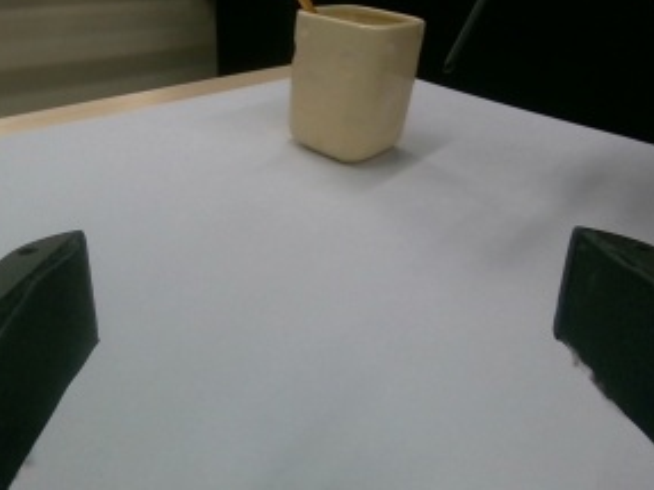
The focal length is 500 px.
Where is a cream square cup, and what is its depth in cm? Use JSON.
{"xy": [358, 42], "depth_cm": 35.2}
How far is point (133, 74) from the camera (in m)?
1.658
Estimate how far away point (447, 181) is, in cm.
39.4
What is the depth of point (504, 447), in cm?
19.0
